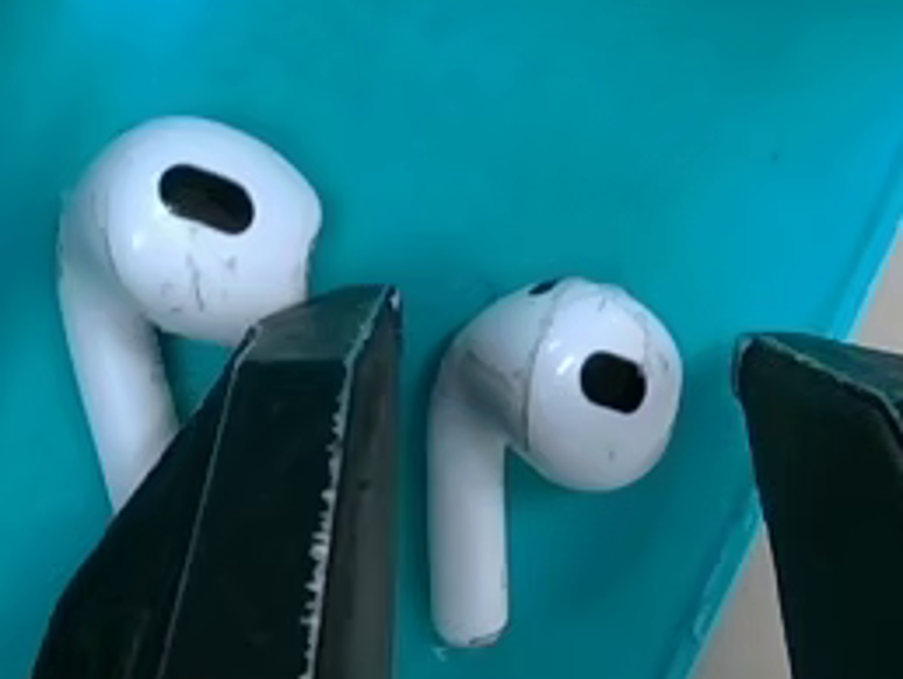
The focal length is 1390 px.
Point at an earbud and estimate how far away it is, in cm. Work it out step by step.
Position in the image: (561, 372)
Edges: (430, 538), (643, 305)
Apparent size = √((643 − 430)² + (538 − 305)²) = 316 px
Physical size ≈ 2.4 cm
Distance = focal length × physical size / apparent size = 1390 × 2.4 / 316 = 10.6 cm
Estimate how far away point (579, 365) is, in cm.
9.9
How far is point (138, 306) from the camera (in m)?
0.093
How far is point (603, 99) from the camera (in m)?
0.109
